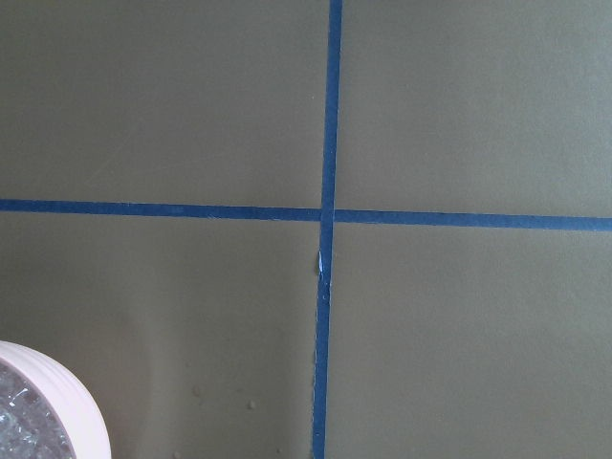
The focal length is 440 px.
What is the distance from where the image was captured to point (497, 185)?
0.343m

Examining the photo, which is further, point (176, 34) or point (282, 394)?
point (176, 34)

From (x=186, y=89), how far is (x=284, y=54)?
0.085 meters

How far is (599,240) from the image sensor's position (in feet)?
1.100

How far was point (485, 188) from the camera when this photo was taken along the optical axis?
343 mm

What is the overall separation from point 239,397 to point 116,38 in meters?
0.312

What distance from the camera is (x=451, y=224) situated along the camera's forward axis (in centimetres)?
34.3

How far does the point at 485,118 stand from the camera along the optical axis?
0.347 metres

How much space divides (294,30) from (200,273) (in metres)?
0.212

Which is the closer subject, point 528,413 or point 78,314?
point 528,413

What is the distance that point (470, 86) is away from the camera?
1.145ft

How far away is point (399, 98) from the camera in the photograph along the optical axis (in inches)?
13.87

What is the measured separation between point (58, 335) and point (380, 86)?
0.328m

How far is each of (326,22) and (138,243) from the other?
236 millimetres

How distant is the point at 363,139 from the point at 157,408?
269 millimetres

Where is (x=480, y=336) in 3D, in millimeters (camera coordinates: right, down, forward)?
(132, 82, 337)

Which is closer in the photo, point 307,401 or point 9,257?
point 307,401

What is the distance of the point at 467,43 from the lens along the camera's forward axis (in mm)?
352

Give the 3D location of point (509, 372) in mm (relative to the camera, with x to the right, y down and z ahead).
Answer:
(153, 109, 334)

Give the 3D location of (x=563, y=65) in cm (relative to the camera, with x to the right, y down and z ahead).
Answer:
(20.1, -12.7, 34.5)

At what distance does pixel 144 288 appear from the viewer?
0.356m
